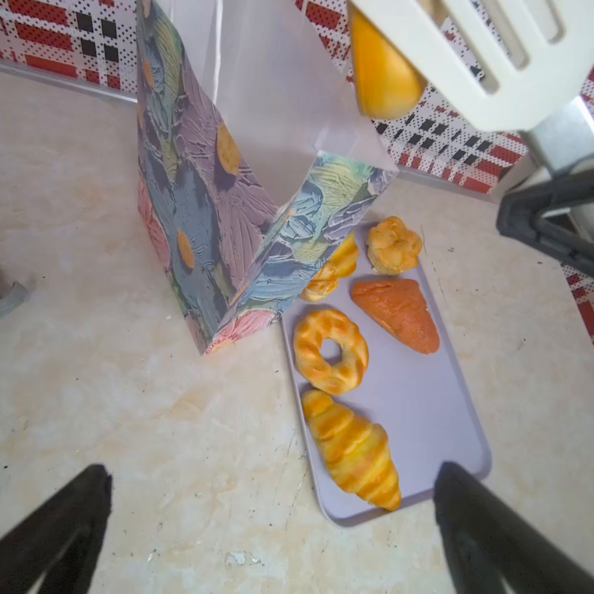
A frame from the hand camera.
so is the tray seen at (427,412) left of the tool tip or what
nope
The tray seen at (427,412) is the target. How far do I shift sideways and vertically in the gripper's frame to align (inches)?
right: 8.6 in, down: 10.1 in
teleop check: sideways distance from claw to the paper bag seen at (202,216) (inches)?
left: 2.0 in
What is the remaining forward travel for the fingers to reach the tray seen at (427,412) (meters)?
0.281 m
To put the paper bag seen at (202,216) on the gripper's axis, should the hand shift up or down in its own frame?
up
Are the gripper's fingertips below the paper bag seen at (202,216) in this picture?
yep
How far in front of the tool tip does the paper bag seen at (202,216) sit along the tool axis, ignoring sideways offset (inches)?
7.8 in
